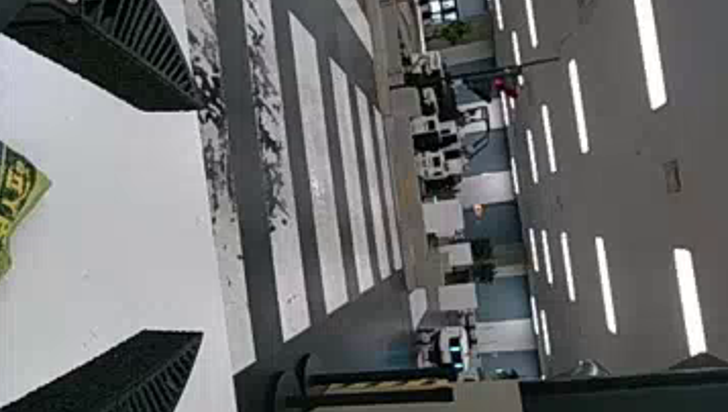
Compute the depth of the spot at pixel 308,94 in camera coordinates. It's about 3.476 m away.
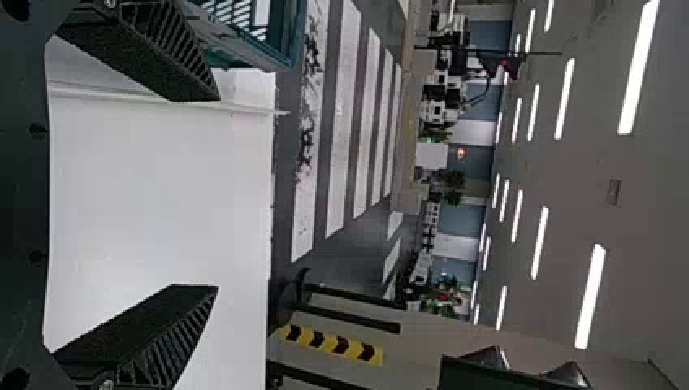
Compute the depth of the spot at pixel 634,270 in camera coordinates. It's about 2.994 m away.
